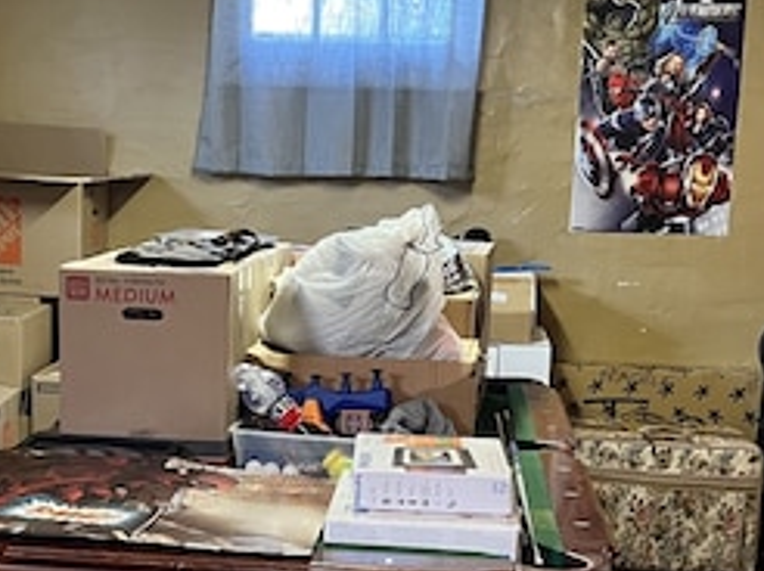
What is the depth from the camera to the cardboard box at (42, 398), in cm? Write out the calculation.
Edge pixels: (44, 367), (44, 433)
Real size parallel to the image plane ≈ 21.9 cm
Apparent size = 433 − 367 = 66 px
Focal length ≈ 1520 px
Depth = focal length × real size / apparent size = 1520 × 21.9 / 66 = 504.4 cm
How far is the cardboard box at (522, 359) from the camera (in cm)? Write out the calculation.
Edge pixels: (484, 357), (552, 357)
Real size parallel to the image plane ≈ 23.0 cm
Apparent size = 552 − 484 = 68 px
Depth = focal length × real size / apparent size = 1520 × 23.0 / 68 = 514.1 cm
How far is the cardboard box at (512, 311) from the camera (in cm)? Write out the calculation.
Edge pixels: (512, 271), (512, 343)
Real size parallel to the image plane ≈ 25.2 cm
Apparent size = 343 − 271 = 72 px
Depth = focal length × real size / apparent size = 1520 × 25.2 / 72 = 532.0 cm
